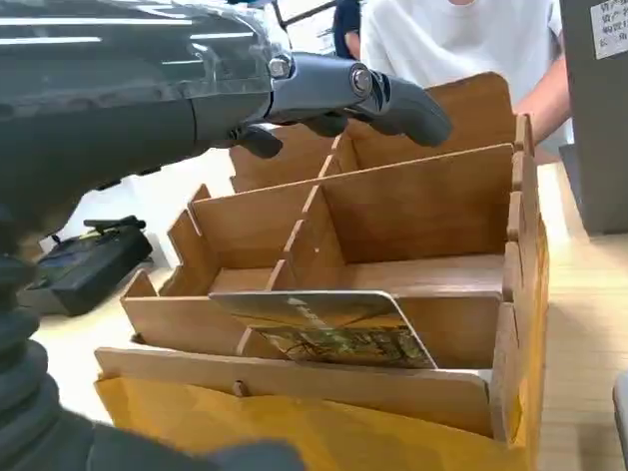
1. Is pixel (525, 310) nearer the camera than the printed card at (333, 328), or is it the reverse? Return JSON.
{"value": "printed card at (333, 328)"}
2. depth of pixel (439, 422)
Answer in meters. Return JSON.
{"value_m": 0.128}
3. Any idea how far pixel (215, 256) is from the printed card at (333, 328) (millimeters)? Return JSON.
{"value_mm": 184}
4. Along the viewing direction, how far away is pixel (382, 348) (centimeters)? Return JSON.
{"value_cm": 12.6}
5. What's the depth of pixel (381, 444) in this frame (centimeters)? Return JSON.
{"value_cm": 14.4}
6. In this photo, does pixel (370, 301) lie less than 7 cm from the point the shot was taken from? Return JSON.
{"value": false}
